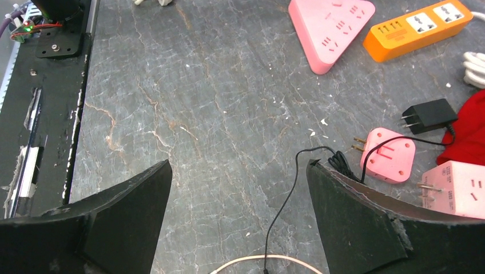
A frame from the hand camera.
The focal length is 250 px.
Would tapping the plug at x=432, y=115 from the left move it closer to the middle of the image?
A: no B: yes
Answer:
A
Would packing the pink adapter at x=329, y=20 away shrink the tally of items right of the gripper in the camera's view?
A: no B: yes
Answer:
B
Is the plug's pixel column index in the image higher than the pink adapter's?
A: no B: yes
Answer:
B
If objects in the photo were listed from top to bottom, which of the pink adapter or the plug would come later?
A: the plug B: the pink adapter
Answer:
A
